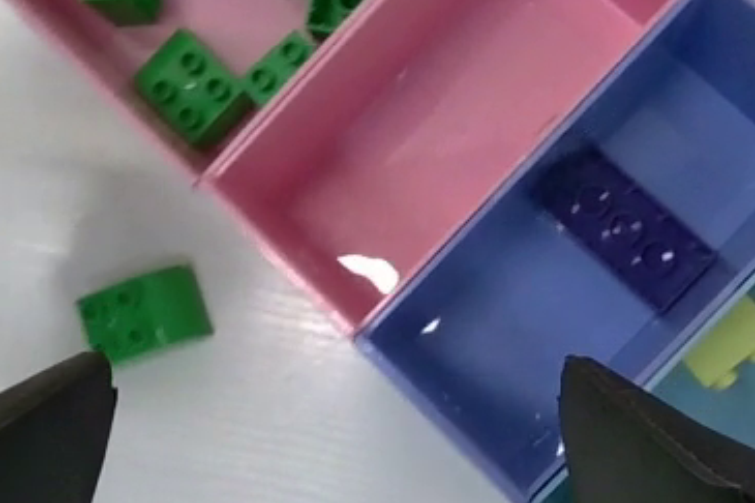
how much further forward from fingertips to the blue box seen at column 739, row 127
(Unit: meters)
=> 0.165
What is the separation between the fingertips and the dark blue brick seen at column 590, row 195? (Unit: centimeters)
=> 19.5
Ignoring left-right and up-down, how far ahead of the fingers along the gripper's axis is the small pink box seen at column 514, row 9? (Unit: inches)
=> 8.4
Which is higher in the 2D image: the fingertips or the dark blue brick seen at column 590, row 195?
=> the dark blue brick seen at column 590, row 195
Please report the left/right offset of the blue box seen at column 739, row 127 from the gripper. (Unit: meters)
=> right by 0.151
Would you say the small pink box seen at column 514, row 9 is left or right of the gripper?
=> right
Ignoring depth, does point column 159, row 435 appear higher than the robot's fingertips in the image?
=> no
